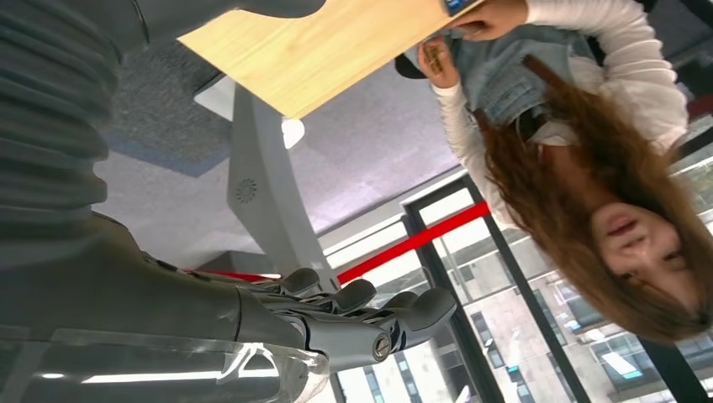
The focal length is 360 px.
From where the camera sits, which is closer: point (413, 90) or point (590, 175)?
point (590, 175)

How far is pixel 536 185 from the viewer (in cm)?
67.7

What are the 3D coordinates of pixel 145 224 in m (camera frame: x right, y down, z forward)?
(-1.367, 0.124, 2.345)

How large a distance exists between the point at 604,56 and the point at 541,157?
22.2 cm

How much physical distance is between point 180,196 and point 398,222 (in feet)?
7.037

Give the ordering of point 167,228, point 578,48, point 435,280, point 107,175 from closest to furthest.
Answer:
point 578,48 < point 107,175 < point 167,228 < point 435,280

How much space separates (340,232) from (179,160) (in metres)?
2.097

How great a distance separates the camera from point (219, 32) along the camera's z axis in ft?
1.456

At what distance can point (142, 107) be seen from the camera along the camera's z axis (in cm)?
148.9

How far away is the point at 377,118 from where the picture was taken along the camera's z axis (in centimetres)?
219.4

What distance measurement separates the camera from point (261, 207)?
1269 mm

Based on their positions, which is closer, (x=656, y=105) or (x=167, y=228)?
(x=656, y=105)

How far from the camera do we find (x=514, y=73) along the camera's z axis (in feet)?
2.400

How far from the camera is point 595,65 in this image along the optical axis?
0.674 meters

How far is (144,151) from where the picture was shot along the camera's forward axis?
68.31 inches

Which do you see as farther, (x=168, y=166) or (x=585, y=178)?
(x=168, y=166)

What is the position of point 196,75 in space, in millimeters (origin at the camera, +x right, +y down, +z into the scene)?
(-633, -516, 1429)

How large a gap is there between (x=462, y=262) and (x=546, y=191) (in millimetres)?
2914

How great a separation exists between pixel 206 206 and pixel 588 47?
2.263 metres

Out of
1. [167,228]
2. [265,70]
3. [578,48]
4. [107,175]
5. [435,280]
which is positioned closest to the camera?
[265,70]

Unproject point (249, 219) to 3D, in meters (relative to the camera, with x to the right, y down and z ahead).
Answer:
(-0.375, 0.049, 1.276)

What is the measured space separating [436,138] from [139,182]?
194.9cm

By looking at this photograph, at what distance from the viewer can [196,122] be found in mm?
1672
